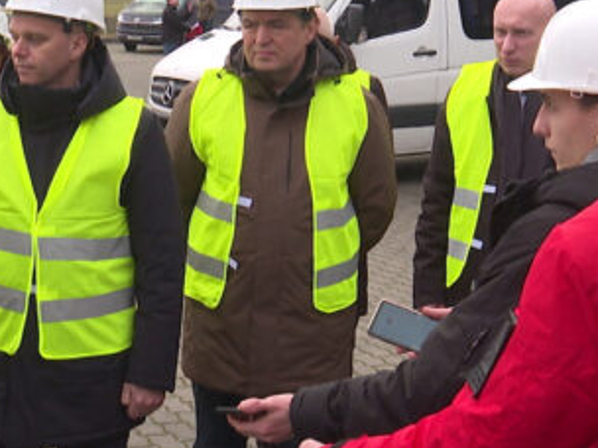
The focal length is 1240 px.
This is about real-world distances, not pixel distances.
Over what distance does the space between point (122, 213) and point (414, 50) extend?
8.94m

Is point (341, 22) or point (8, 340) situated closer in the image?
point (8, 340)

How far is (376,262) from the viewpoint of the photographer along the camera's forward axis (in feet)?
31.6

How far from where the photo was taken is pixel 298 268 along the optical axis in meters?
3.90

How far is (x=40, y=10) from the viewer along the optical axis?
323cm

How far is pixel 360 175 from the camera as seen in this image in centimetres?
404

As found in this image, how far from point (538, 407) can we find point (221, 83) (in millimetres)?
2555

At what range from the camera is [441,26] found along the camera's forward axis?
12.1 metres

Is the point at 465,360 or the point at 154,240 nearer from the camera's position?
the point at 465,360

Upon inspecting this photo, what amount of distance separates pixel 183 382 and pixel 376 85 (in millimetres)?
2476

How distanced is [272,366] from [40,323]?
0.89 meters

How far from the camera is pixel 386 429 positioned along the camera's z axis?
2218 mm

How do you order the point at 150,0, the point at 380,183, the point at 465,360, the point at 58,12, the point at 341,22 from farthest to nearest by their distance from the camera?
the point at 150,0
the point at 341,22
the point at 380,183
the point at 58,12
the point at 465,360

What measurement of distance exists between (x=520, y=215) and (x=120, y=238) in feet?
4.49

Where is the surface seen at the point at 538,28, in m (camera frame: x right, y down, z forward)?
(0.79, -0.65, 4.13)

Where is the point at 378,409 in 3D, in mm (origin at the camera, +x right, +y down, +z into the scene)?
(142, 333, 2227)

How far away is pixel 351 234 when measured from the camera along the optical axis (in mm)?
4037

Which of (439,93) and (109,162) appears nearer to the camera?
(109,162)

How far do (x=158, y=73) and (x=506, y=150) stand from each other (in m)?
9.30

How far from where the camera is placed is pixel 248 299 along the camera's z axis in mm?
3898

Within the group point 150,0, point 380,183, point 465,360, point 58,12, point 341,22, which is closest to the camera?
point 465,360

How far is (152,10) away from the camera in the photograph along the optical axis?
3205 cm

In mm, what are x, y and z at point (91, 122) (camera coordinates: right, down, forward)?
(-555, -271, 3292)
